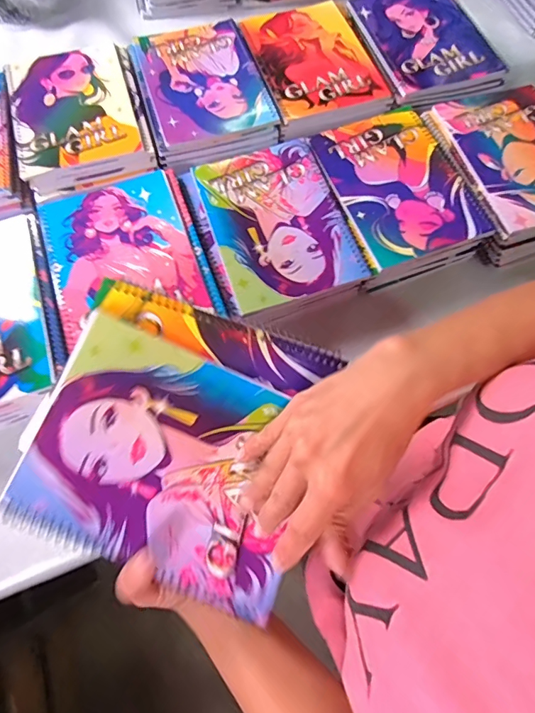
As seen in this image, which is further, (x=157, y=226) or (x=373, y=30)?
(x=373, y=30)

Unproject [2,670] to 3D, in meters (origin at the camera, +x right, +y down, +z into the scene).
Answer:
(-0.513, 0.582, 0.939)

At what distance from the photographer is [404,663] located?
0.240m

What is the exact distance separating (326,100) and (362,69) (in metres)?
0.070

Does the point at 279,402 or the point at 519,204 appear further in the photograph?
the point at 519,204

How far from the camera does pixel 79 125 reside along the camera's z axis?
0.488 m

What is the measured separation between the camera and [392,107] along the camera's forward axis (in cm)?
55.0

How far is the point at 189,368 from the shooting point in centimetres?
32.6

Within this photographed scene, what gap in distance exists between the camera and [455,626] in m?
0.227

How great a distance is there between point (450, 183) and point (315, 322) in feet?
0.743

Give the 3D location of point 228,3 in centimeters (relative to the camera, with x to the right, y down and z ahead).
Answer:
(-6.4, -59.4, 64.5)

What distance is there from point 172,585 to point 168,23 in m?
0.770

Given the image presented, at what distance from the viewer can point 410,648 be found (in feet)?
0.785

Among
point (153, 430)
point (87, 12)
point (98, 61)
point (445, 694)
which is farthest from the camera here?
point (87, 12)

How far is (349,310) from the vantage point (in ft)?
1.793

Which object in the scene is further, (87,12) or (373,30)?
(87,12)

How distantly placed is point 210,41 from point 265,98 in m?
0.128

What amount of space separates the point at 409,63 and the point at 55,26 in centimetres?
55.3

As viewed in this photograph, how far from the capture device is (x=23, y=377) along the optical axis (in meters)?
0.419

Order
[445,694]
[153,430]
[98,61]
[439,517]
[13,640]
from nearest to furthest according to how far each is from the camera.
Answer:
[445,694], [439,517], [153,430], [98,61], [13,640]

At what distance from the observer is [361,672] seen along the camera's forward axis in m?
0.267

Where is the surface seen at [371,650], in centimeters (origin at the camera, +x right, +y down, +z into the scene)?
(5.1, 14.3, 26.1)

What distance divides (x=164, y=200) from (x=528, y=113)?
18.58 inches
